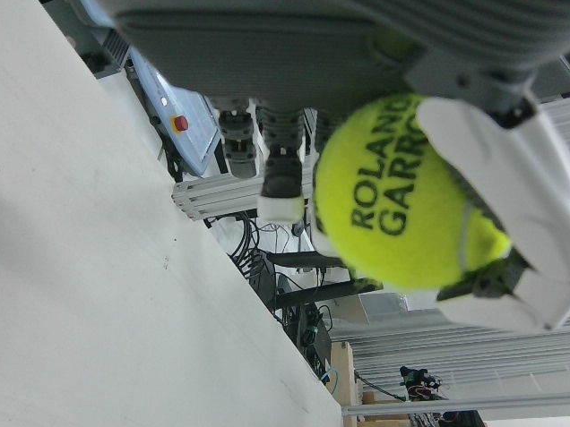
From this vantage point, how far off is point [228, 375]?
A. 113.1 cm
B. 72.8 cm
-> B.
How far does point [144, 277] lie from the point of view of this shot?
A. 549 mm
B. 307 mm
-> A.
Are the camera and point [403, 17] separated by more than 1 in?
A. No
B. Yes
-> B.
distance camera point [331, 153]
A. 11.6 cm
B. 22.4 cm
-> A.
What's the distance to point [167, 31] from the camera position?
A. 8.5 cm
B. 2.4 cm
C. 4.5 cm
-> A.
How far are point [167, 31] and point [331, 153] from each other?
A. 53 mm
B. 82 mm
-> A.
